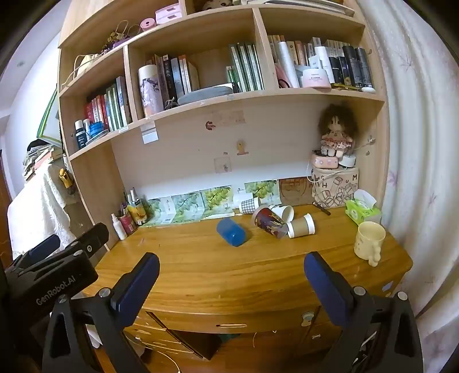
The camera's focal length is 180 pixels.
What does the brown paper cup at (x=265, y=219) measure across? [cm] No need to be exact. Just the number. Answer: 7
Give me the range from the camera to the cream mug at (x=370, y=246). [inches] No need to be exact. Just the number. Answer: 14
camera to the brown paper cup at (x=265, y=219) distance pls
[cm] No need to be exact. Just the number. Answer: 59
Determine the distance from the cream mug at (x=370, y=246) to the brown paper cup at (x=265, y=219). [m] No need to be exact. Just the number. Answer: 0.35
